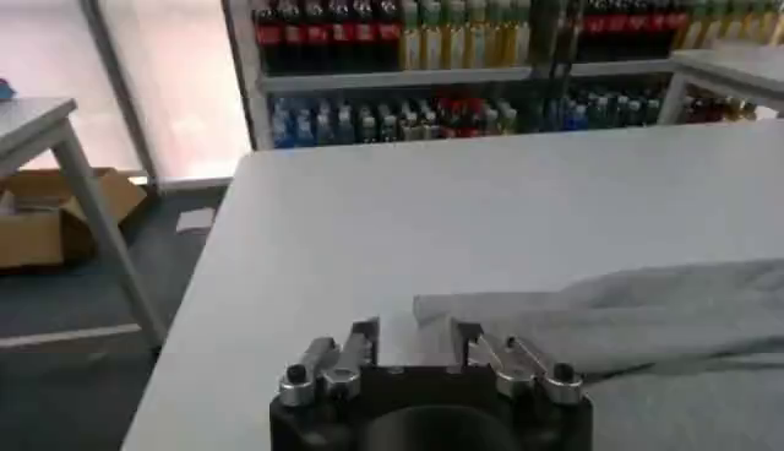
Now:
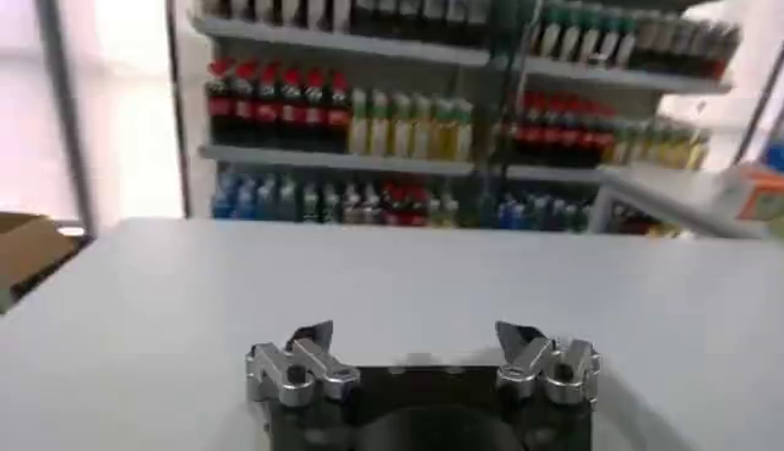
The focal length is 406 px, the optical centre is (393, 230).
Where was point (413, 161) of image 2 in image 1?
[470, 70]
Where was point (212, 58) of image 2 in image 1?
out of view
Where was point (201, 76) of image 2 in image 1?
[247, 4]
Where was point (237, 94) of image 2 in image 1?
[284, 19]
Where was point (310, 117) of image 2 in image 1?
[362, 33]
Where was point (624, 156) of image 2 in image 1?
[697, 38]
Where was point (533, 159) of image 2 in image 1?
[596, 54]
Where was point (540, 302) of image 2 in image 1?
[668, 193]
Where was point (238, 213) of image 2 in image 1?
[299, 143]
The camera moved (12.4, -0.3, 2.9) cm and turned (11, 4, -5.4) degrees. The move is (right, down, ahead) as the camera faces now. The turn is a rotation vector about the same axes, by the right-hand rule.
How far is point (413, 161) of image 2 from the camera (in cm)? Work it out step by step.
In image 1: (470, 70)
Lens distortion: small
Corrected for the turn = (470, 70) rotated by (-11, -4, 5.4) degrees = (448, 162)
Parallax in x = 448 - 413 = 35 px
Pixels from centre = 448 - 393 = 55 px
Depth = (focal length * move right - pixels from centre * move ahead) / parallax = (406 * 12.4 - 55 * 2.9) / 35 = (5034.4 - 159.5) / 35 = 4874.9 / 35 = 139.3 cm
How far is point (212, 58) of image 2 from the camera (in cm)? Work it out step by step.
In image 1: out of view, so can't triangulate
Depth: about 146.4 cm
